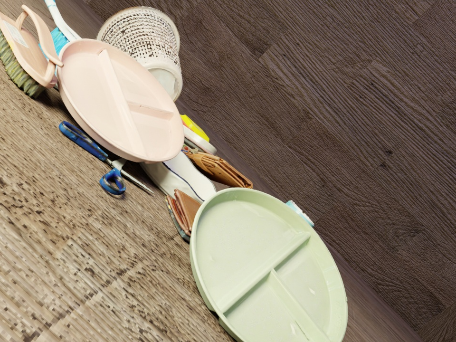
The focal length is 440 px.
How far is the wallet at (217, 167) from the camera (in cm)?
87.7
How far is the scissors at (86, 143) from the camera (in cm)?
57.6
